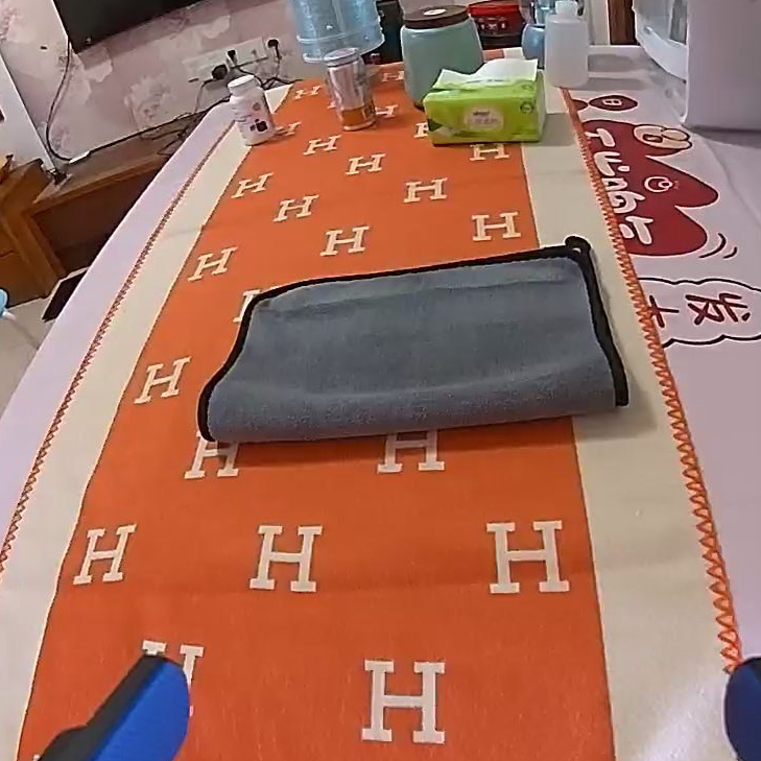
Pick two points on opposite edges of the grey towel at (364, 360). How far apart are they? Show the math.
Real span ≈ 30.0 cm
Edges: (205, 387), (607, 321)
Span in pixels = sqrt((607 - 205)^2 + (387 - 321)^2) = 407 px
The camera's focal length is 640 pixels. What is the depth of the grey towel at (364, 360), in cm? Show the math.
Depth = focal length * real span / span in pixels = 640 * 30.0 / 407 = 47.2 cm
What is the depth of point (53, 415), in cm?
51.8
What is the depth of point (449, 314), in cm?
48.7
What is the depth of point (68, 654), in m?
0.365
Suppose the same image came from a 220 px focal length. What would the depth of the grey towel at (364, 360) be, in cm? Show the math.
Depth = focal length * real span / span in pixels = 220 * 30.0 / 407 = 16.2 cm
